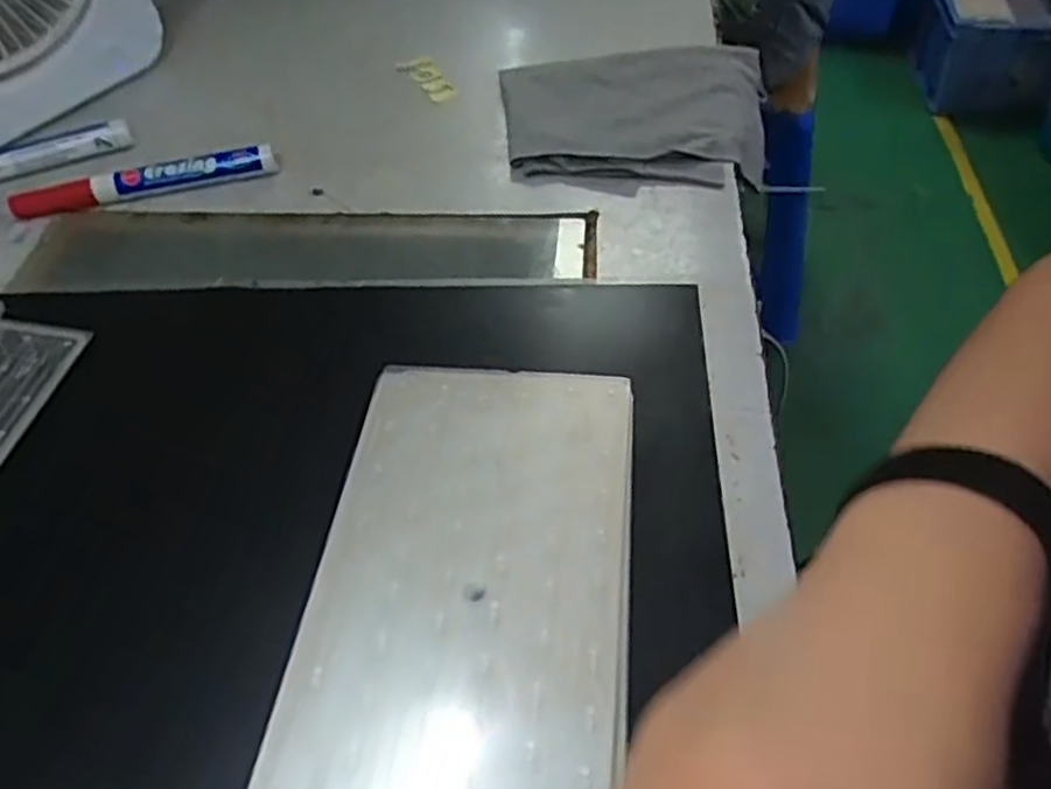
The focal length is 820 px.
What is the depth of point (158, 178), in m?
0.46
